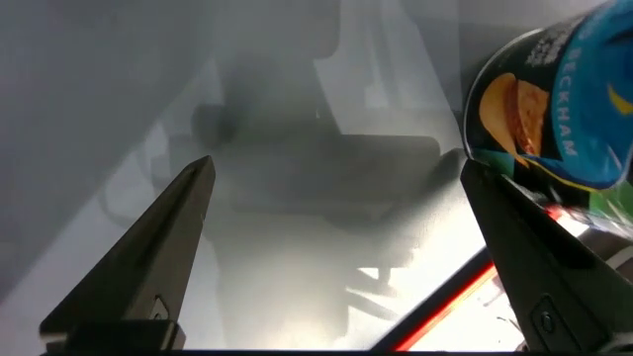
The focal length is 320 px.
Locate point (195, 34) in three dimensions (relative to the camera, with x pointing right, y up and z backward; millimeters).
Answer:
(-47, 58, -123)

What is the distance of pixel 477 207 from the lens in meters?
0.119

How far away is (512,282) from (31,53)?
19.3 centimetres

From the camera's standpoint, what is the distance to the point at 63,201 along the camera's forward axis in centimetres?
13.8

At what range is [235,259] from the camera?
0.138 meters

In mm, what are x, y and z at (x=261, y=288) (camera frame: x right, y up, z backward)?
(-24, -45, -141)

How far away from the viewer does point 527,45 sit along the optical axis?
4.15 inches

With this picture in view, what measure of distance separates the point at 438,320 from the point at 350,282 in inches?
1.65

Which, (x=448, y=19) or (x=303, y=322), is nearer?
(x=448, y=19)

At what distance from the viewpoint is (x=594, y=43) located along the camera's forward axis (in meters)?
0.077

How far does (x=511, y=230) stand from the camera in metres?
0.095

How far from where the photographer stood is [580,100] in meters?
0.079

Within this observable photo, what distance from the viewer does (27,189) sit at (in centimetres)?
13.8

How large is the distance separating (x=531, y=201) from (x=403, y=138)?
5.0 cm

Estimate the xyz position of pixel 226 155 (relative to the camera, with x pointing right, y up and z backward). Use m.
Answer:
(-0.037, 0.012, -0.131)

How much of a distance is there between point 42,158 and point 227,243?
3.42 inches

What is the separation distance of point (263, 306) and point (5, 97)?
0.138m

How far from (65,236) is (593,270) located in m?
0.188

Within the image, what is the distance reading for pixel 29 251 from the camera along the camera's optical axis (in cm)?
14.3
